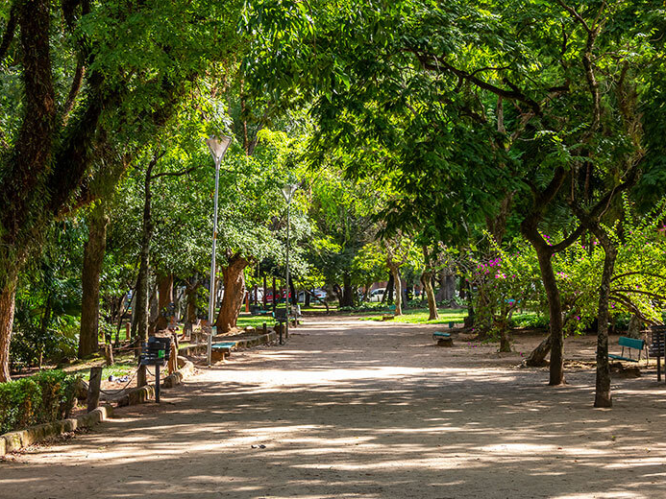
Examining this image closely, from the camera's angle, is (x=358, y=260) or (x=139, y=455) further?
(x=358, y=260)

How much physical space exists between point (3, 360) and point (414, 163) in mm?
7248

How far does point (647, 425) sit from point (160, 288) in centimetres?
3327

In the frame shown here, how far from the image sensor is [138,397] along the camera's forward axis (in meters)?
13.2

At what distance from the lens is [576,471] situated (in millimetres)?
7729

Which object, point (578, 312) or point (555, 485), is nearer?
point (555, 485)

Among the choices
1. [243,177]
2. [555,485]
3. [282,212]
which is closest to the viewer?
[555,485]

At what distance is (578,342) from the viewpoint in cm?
2769

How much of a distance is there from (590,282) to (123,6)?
38.7ft

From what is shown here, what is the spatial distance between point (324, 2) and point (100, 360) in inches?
592

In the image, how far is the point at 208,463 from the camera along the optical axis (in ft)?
27.5

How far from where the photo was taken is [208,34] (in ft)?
40.8

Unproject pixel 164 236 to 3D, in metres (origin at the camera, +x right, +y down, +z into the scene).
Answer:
(-5.34, -0.41, 24.99)

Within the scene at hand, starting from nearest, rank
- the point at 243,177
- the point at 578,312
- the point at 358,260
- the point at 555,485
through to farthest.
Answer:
the point at 555,485
the point at 578,312
the point at 243,177
the point at 358,260

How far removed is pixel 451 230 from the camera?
11873mm

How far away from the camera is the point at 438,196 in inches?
468

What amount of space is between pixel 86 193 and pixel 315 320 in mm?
39678

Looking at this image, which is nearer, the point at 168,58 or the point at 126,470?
the point at 126,470

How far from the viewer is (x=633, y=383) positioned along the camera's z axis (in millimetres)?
16030

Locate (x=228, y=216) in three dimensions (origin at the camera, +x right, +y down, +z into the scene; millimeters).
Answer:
(-3488, -1104, 26194)

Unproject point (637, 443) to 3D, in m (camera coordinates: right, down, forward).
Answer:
(3.62, 2.31, 9.29)

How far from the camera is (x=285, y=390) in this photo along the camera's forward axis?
15.4m

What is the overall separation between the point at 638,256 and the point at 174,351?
10.3 m
